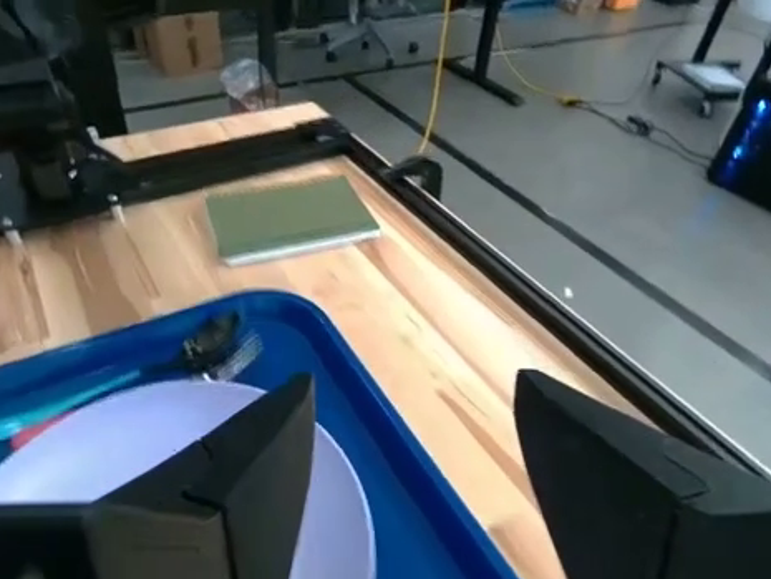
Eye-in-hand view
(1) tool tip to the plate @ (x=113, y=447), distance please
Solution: About 339 mm
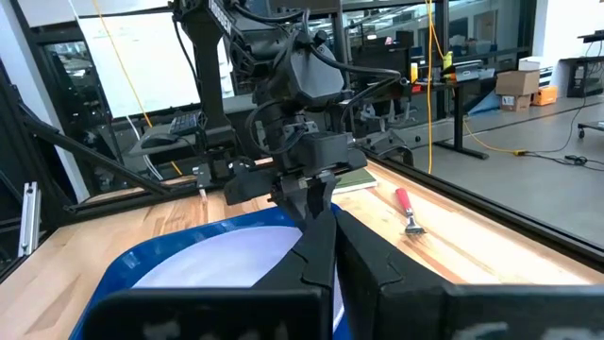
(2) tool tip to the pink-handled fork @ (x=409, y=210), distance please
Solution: About 424 mm
